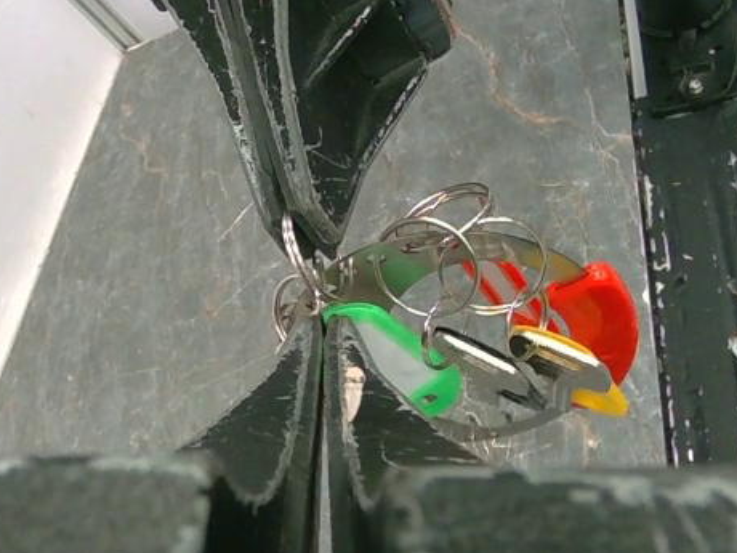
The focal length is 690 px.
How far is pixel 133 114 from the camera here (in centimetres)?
93.2

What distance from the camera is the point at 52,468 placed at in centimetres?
3.4

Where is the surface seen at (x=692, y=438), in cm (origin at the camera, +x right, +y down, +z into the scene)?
(19.7, 9.8, 43.6)

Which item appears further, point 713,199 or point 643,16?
point 643,16

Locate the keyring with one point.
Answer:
(375, 263)

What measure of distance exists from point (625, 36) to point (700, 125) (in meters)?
0.122

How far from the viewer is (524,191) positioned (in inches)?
22.68

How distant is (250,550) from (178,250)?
72.9cm

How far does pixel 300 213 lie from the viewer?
0.140 m

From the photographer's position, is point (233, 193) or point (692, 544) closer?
point (692, 544)

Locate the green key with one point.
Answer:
(396,347)

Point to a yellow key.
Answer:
[582,379]

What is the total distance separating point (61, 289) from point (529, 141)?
0.565 metres

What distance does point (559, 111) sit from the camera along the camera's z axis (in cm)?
59.8

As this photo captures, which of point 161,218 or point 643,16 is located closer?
point 643,16

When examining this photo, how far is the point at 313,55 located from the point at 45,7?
0.961 meters

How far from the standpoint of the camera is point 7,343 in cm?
81.1

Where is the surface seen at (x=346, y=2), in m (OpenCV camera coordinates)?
(-0.006, -0.073, 0.182)

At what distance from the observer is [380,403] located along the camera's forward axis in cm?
10.0

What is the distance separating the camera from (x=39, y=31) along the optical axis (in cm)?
93.3
